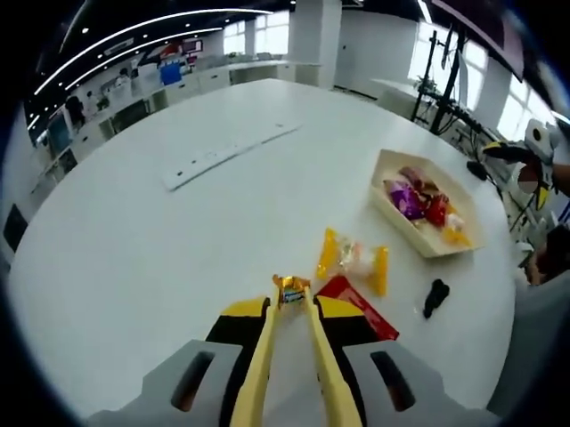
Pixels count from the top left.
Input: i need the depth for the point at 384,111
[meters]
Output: I'd estimate 0.553 m.
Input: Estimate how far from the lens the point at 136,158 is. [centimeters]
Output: The depth is 30.4 cm.
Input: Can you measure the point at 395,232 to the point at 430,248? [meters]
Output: I get 0.054 m.
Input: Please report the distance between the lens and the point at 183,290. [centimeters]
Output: Close to 15.0 cm.
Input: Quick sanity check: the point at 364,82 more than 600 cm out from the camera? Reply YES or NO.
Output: NO.
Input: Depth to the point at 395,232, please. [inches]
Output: Its depth is about 8.0 in.
